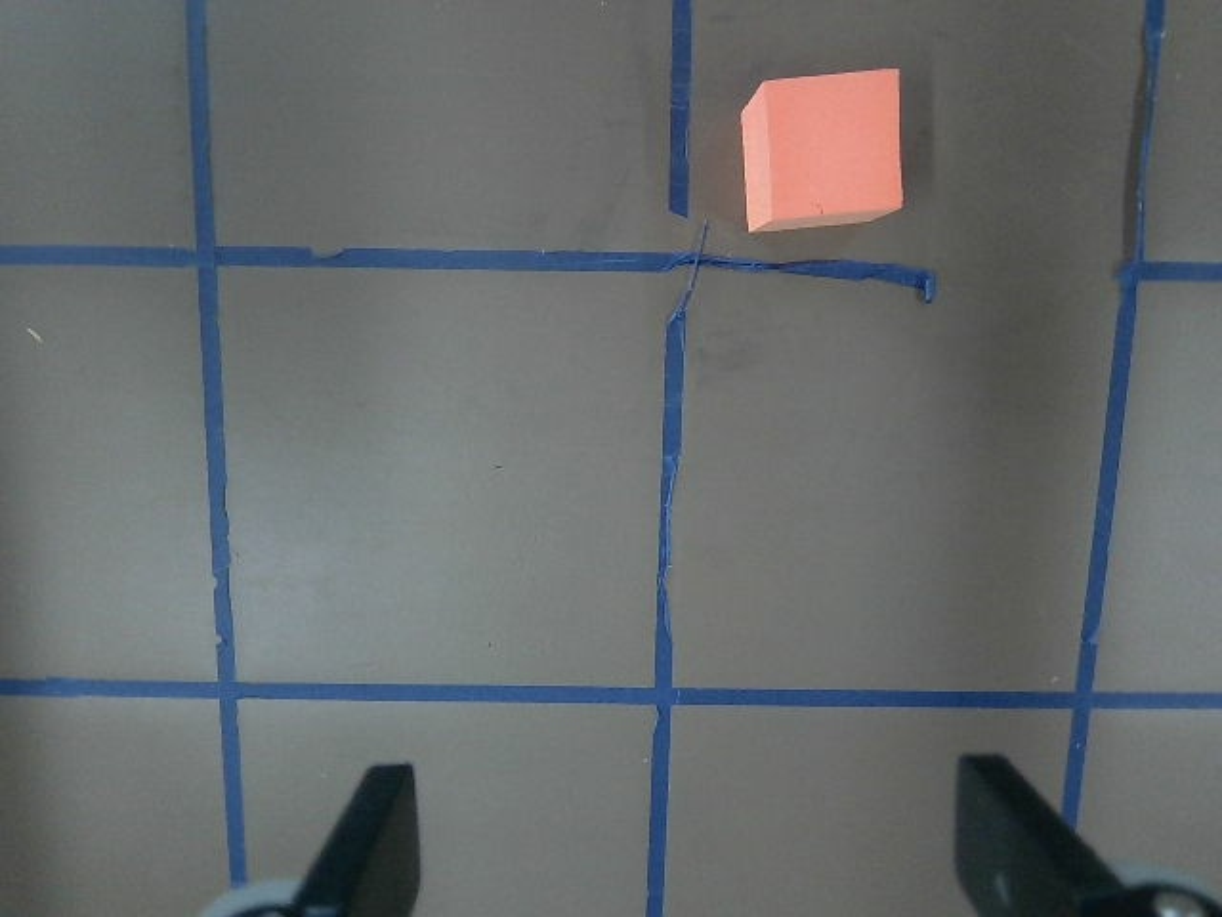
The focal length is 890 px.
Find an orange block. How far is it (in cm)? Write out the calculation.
Position in the image: (821, 134)
Endpoints: (818, 77), (827, 224)
Apparent span = sqrt((827 - 818)^2 + (224 - 77)^2) = 147 px
Actual span: about 6.3 cm
Depth = focal length * actual span / apparent span = 890 * 6.3 / 147 = 38.1 cm
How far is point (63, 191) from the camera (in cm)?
45.4
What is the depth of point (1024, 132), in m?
0.451
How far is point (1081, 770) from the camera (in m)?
0.507
